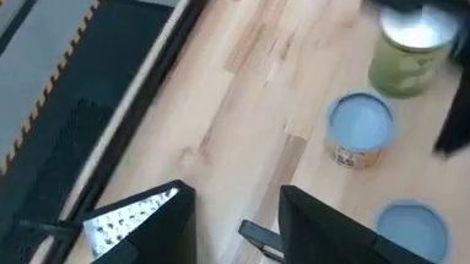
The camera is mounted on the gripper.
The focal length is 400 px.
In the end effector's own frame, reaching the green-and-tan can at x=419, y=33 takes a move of 18.8cm right, 2.0cm up and 27.3cm forward.
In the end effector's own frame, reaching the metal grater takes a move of 11.4cm left, 19.3cm down and 28.2cm forward.
